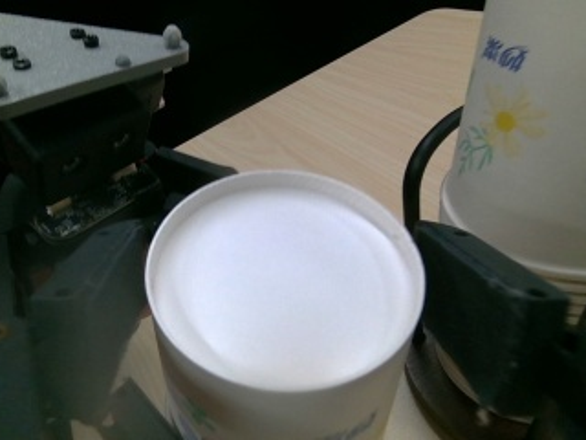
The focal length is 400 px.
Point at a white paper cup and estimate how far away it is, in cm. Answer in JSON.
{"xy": [286, 275], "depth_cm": 7.7}
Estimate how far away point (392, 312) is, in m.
0.07
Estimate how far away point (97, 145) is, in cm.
13.3
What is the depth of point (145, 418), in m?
0.10
